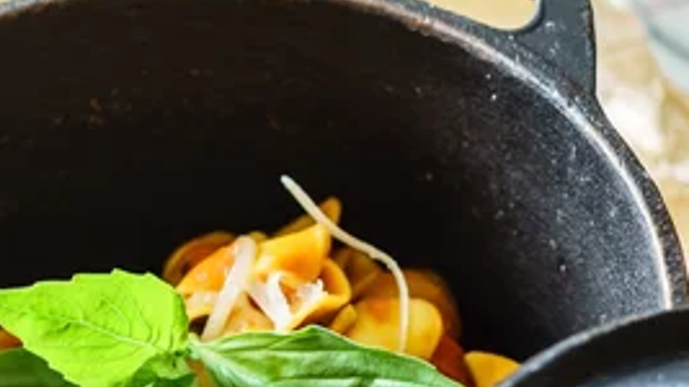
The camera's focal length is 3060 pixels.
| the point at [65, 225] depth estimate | 484 mm |
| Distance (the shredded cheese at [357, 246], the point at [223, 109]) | 31 mm |
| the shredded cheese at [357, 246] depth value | 459 mm |
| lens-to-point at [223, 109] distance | 470 mm |
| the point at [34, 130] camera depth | 468 mm |
